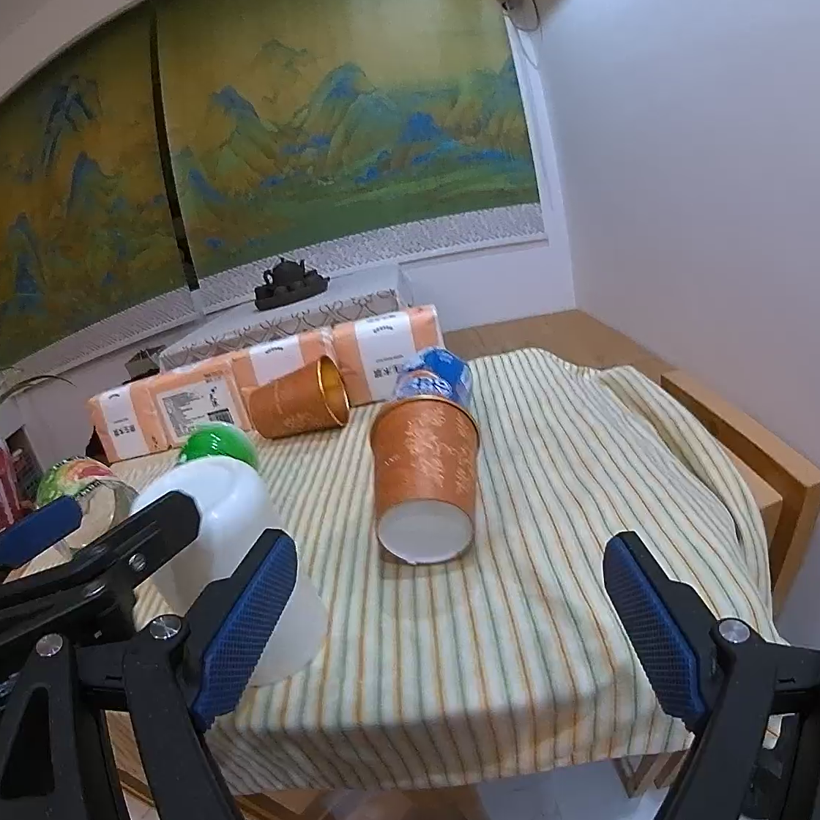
How long is the orange paper cup at its longest point? 0.105 m.
Would you mind estimating how wide the orange paper cup is? It's about 0.058 m across.
Quick check: how far is the striped cloth near (556, 564) from the orange paper cup near (424, 476)? Somewhere around 0.086 m.
